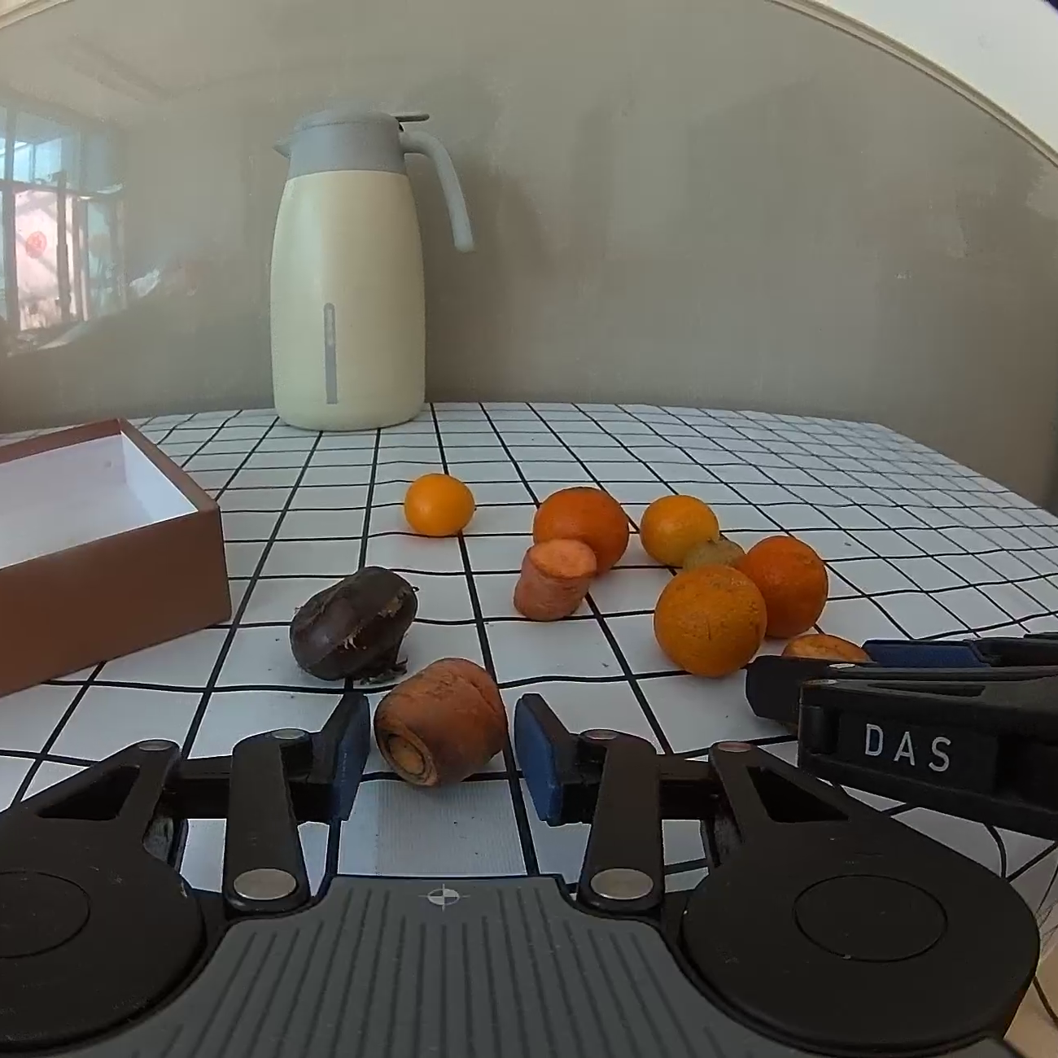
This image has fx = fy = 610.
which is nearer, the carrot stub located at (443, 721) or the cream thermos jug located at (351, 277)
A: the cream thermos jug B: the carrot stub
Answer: B
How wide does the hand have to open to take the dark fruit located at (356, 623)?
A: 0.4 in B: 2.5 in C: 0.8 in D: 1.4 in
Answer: D
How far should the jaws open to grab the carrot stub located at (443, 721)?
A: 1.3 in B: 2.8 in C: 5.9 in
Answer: A
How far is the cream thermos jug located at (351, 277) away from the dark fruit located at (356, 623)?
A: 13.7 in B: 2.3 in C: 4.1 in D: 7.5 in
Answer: A
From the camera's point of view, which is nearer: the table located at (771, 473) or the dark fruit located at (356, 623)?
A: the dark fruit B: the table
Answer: A
